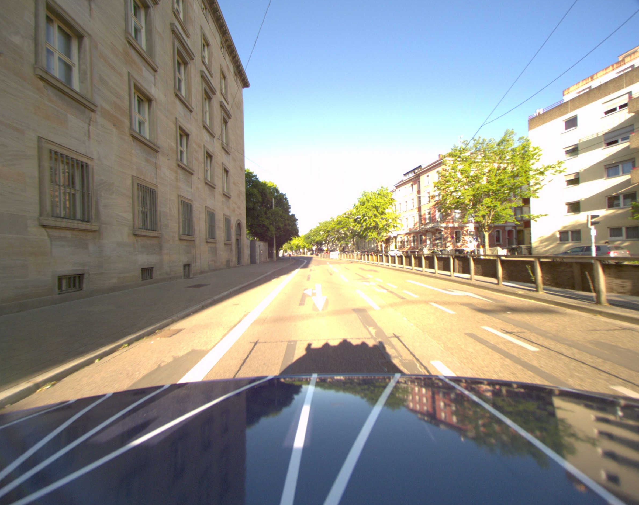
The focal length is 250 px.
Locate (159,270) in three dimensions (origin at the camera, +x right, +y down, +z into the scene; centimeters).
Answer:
(-759, 87, 1154)

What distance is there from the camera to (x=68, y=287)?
297 inches

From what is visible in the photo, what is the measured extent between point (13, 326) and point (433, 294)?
11004 millimetres

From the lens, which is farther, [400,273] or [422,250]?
[422,250]

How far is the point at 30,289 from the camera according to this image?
6.28 metres

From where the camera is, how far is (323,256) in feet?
167

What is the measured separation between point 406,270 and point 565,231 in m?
22.1

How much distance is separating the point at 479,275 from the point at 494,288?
1.13 metres

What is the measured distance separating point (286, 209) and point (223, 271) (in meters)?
29.1

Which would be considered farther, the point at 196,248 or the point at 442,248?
the point at 442,248

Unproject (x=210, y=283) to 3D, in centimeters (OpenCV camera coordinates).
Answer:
(-568, 161, 1267)

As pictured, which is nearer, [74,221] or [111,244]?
[74,221]

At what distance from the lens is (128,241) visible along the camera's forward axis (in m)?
9.65

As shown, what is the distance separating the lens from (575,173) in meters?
24.2

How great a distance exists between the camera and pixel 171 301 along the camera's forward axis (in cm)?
813

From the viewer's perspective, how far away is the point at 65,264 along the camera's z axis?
719 centimetres

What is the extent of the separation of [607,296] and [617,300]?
1662mm

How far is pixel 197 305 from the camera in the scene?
7.68 meters

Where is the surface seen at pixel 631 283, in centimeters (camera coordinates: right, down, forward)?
(608, 60, 489)

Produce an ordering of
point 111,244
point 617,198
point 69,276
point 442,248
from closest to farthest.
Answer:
1. point 69,276
2. point 111,244
3. point 617,198
4. point 442,248

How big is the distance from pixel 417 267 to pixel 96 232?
1513 centimetres

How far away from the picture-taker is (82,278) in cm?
772

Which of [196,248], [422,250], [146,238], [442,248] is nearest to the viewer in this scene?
[146,238]
